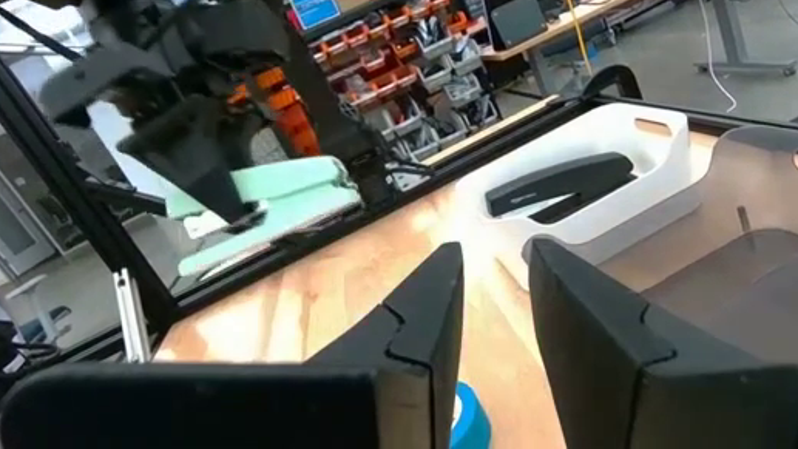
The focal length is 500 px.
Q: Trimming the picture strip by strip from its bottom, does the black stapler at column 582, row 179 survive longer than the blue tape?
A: Yes
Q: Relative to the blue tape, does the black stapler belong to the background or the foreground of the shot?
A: The background
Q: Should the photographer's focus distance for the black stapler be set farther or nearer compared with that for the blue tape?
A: Farther
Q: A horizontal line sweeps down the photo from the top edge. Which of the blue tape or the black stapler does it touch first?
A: The black stapler
